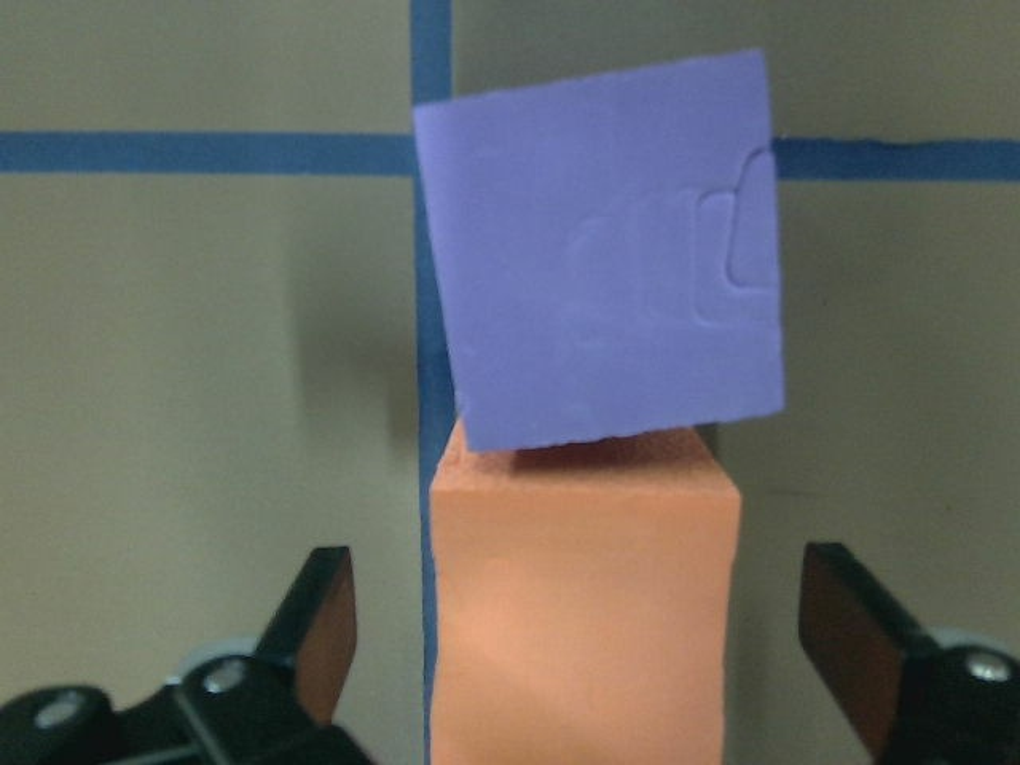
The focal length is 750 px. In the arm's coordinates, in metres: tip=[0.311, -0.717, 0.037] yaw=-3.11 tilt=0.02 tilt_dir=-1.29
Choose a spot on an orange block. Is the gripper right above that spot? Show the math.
Orange block: at (585, 553)
Spot straight below the gripper: (576, 561)
Gap right in the image ≈ 0.001 m
Gap up in the image ≈ 0.011 m
Image right, in the arm's axes = (cos(yaw), sin(yaw)) = (cos(-3.11), sin(-3.11)) = (-1.000, -0.032)
Image up, in the arm's axes = (-sin(yaw), cos(yaw)) = (0.032, -1.000)
Move = gap right × image right + gap up × image up = 0.001 × (-1.000, -0.032) + 0.011 × (0.032, -1.000) = (-0.001, -0.011) m
Goal = tip + move = (0.311, -0.717) + (-0.001, -0.011) = (0.310, -0.728) m
Length of the move = √((-0.001)² + (-0.011)²) = 0.011 m
Lined up (within 0.02 m)? 0.011 < 0.02, so yes
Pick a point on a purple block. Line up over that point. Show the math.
Purple block: at (600, 206)
Spot straight below the gripper: (576, 561)
Gap right in the image ≈ 0.003 m
Gap up in the image ≈ 0.073 m
Image right, in the arm's axes = (cos(yaw), sin(yaw)) = (cos(-3.11), sin(-3.11)) = (-1.000, -0.032)
Image up, in the arm's axes = (-sin(yaw), cos(yaw)) = (0.032, -1.000)
Move = gap right × image right + gap up × image up = 0.003 × (-1.000, -0.032) + 0.073 × (0.032, -1.000) = (-0.001, -0.073) m
Goal = tip + move = (0.311, -0.717) + (-0.001, -0.073) = (0.310, -0.790) m
Length of the move = √((-0.001)² + (-0.073)²) = 0.073 m
Lined up already (within 0.02 m)? 0.073 ≥ 0.02, so no
